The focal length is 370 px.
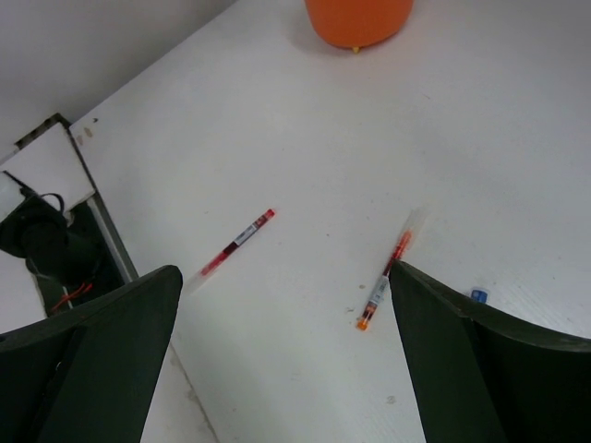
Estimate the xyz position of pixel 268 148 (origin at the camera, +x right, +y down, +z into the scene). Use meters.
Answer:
(-0.038, -0.101, 0.485)

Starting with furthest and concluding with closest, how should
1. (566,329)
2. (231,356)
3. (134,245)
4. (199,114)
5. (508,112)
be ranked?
(199,114)
(134,245)
(508,112)
(231,356)
(566,329)

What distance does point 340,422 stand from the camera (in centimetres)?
33.4

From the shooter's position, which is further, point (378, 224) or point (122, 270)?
point (122, 270)

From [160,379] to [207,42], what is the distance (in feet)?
1.711

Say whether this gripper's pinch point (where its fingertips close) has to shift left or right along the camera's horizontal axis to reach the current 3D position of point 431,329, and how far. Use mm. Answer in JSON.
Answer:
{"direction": "right", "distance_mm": 43}

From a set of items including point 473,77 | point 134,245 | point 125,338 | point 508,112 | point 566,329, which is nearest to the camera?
point 125,338

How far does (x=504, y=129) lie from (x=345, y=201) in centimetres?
19.5

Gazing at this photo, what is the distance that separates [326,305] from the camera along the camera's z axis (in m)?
0.381

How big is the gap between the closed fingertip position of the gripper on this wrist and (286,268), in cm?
26.3

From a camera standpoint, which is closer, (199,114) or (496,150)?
(496,150)

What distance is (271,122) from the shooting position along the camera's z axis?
19.74 inches

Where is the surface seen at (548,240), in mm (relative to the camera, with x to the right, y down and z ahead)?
(243, 16, 349)

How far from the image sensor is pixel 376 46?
1.659 ft

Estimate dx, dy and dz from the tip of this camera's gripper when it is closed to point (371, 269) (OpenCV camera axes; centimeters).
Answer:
(8.3, 2.9, 23.4)

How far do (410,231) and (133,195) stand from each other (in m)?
0.379

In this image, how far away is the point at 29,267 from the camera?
427 mm

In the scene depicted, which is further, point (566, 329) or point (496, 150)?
point (496, 150)

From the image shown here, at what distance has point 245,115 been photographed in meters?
0.520

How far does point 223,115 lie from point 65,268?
0.288 m

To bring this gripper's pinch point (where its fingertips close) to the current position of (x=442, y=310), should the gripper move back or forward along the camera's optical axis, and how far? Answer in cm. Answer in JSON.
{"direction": "back", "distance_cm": 5.4}

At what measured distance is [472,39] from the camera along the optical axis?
468mm

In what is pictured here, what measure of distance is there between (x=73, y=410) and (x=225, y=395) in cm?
32.4

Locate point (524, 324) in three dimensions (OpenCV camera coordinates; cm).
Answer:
(5.3, 2.3, 8.4)

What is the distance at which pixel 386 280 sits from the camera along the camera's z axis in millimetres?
367

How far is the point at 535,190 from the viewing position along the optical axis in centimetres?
37.1

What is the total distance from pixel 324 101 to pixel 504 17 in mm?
256
